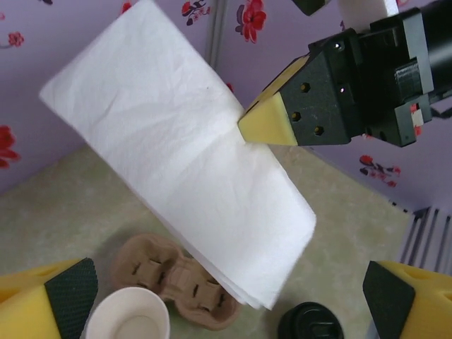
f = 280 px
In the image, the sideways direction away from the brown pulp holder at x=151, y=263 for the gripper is right.
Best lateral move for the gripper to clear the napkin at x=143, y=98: right.
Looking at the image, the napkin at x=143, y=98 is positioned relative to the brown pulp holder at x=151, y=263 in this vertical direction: up.
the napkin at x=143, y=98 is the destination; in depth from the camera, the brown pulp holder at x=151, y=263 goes closer
